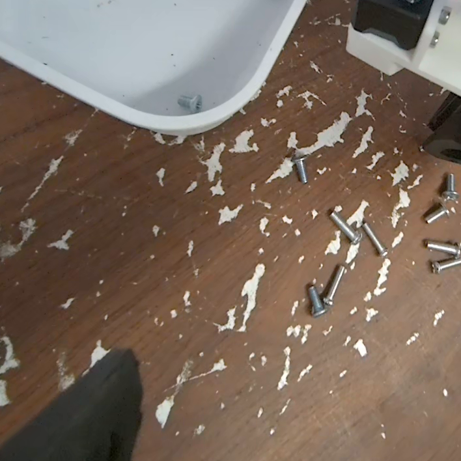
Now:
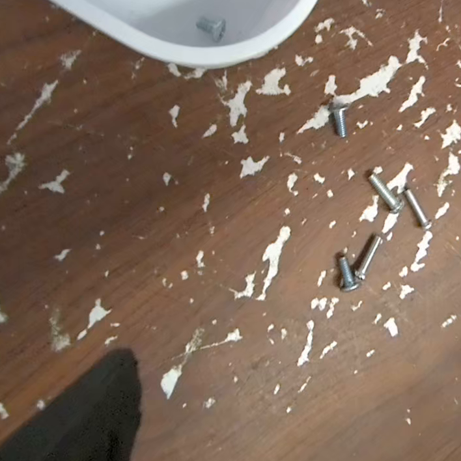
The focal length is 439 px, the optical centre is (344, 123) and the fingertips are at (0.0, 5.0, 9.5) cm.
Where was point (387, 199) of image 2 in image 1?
[347, 233]
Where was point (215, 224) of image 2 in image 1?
[199, 266]
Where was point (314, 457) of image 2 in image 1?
out of view
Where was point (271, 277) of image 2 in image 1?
[250, 309]
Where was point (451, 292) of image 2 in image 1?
[412, 312]
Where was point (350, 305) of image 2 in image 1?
[322, 330]
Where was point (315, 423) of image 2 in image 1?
[297, 443]
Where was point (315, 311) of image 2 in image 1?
[290, 338]
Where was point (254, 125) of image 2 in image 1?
[229, 179]
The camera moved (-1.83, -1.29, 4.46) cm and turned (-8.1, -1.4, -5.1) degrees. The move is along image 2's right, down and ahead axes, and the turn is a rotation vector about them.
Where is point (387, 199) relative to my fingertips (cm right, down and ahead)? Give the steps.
Match in image 1: (347, 233)
Lens distortion: small
With the camera's turn undone = (347, 233) rotated by (8.1, 1.4, 5.1) degrees = (351, 169)
Parallax in x = 351 - 387 = -36 px
Pixels from centre = 351 - 344 = 7 px
Depth = (focal length * move right - pixels from centre * move ahead) / parallax = (439 * (-1.83) - 7 * 4.46) / (-36) = (-803.37 - 31.22) / (-36) = -834.59 / (-36) = 23.2 cm
Right of the camera: about 2.2 cm
Down from the camera: about 3.7 cm
Offset = (right, down, depth) - fingertips = (2.2, 3.7, 23.2) - (0.0, 5.0, 9.5) = (2.2, -1.3, 13.7) cm
Between the fingers? no
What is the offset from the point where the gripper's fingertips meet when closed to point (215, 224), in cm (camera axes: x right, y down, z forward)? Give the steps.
Match in image 1: (199, 266)
Lens distortion: small, but non-square pixels can throw off triangulation
Depth: about 21.0 cm
Right of the camera: about -6.2 cm
Down from the camera: about 4.5 cm
Offset = (right, down, depth) - fingertips = (-6.2, 4.5, 21.0) - (0.0, 5.0, 9.5) = (-6.2, -0.5, 11.5) cm
Between the fingers? no
